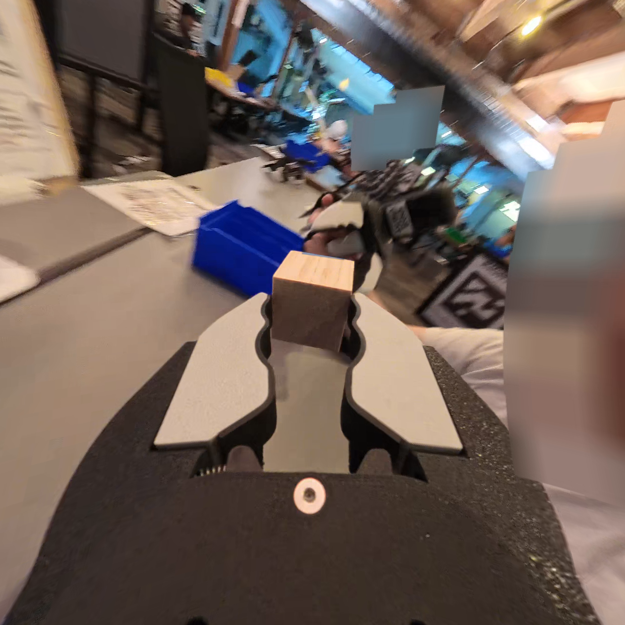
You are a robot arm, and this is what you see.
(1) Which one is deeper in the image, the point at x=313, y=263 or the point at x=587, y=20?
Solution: point at x=587, y=20
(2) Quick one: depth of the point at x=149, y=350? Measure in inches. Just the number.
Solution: 14.1
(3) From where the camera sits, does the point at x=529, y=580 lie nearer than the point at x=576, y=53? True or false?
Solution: True
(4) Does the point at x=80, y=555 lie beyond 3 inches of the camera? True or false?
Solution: False
